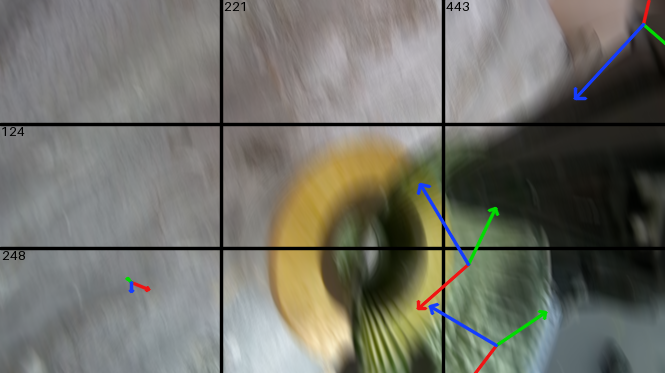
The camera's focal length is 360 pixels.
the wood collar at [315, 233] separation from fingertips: 3 inches
